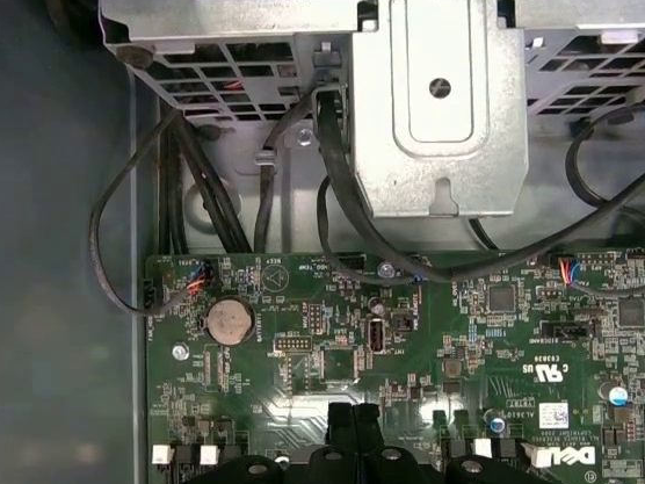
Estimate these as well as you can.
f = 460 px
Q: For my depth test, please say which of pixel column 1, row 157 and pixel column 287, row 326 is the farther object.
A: pixel column 287, row 326
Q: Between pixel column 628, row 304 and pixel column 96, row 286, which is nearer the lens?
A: pixel column 96, row 286
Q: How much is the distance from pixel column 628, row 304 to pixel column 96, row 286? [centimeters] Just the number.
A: 22.5
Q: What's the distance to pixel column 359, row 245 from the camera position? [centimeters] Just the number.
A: 21.9
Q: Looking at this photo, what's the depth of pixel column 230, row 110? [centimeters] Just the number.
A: 20.2
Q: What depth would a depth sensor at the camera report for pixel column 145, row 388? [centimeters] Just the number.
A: 21.2
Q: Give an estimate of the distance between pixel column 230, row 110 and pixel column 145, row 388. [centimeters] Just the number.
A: 13.2
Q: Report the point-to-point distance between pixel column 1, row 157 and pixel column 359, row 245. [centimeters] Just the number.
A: 14.3
